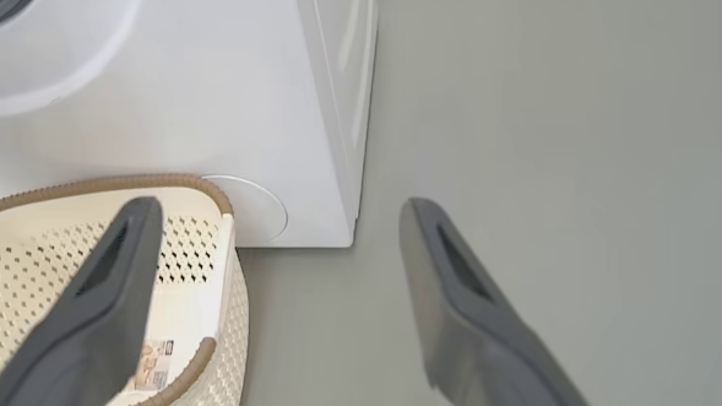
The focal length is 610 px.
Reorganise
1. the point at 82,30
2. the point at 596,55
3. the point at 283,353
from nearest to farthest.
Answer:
the point at 82,30, the point at 283,353, the point at 596,55

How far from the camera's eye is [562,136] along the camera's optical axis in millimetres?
672

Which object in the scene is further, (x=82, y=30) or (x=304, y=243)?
(x=304, y=243)

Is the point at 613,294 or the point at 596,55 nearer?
the point at 613,294

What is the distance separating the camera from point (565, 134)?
674mm

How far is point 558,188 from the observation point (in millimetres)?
630

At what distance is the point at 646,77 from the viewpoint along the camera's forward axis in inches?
28.00

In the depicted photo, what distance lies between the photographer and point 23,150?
0.514 meters

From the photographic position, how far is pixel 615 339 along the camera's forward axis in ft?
1.727

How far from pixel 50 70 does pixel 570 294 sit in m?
0.474

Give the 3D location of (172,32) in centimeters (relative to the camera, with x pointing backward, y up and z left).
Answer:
(-40.3, 12.0, 13.4)

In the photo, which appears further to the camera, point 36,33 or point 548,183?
point 548,183

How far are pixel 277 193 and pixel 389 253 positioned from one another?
13.1 cm

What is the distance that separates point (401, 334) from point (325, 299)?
0.249 feet

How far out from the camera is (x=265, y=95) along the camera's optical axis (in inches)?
17.46

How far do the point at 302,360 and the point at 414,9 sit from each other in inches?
21.69

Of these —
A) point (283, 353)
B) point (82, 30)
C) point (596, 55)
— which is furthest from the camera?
point (596, 55)

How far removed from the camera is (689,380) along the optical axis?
0.500 metres

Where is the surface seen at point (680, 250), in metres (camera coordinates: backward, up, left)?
(-0.569, -0.037, -0.266)

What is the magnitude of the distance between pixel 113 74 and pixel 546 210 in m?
0.416

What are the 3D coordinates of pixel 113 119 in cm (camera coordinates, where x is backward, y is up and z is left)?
(-47.8, 6.8, 20.8)

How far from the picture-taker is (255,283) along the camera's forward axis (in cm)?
59.4

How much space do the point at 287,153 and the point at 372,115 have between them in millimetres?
264
